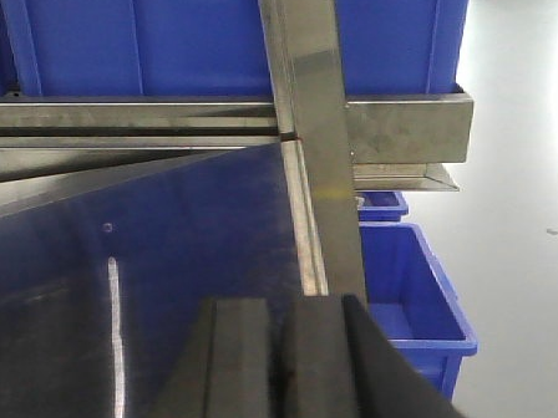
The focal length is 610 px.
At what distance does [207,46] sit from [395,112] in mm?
195

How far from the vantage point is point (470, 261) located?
173.4cm

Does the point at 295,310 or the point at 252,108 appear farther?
the point at 252,108

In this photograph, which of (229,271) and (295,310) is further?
(229,271)

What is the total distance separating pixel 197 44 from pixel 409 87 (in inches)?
8.58

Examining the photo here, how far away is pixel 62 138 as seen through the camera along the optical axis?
0.579 meters

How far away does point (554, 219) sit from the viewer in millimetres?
1883

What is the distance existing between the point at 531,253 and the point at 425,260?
0.747m

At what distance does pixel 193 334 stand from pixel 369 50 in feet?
1.776

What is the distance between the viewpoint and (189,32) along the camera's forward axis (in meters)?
0.577

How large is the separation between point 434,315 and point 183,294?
0.782 metres

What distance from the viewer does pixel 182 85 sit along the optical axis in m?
0.606

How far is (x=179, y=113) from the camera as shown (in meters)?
0.575

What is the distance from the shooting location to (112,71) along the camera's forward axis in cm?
60.0

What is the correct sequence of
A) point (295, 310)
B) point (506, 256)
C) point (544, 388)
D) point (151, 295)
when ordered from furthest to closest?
point (506, 256) > point (544, 388) > point (151, 295) > point (295, 310)

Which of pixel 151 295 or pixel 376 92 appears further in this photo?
pixel 376 92

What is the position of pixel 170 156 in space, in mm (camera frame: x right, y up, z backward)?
(-102, 50, -577)

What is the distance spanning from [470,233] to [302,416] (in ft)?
6.115

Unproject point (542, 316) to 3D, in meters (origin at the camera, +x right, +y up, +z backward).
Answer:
(0.629, -0.256, -1.504)

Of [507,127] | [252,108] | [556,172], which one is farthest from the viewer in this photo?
[507,127]

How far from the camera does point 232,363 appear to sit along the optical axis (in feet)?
0.315

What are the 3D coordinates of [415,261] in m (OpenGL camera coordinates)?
(0.260, -0.100, -1.188)

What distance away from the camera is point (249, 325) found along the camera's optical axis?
0.345 feet
